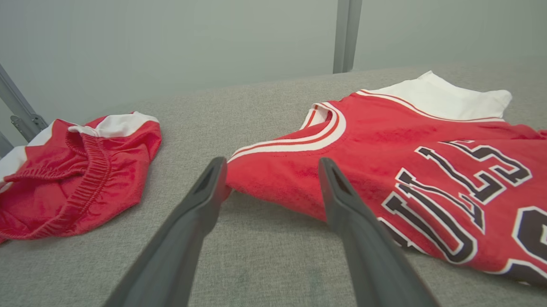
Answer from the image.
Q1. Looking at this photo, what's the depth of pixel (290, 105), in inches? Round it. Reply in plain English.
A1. Looking through the camera, pixel (290, 105) is about 13 inches away.

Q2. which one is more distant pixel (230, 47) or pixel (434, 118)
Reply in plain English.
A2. Looking at pixel (230, 47) and pixel (434, 118), the one further back is pixel (230, 47).

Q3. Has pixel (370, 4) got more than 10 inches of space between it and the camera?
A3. Yep.

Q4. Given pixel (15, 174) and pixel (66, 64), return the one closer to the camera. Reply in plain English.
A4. In the comparison between pixel (15, 174) and pixel (66, 64), the closer to the camera is pixel (15, 174).

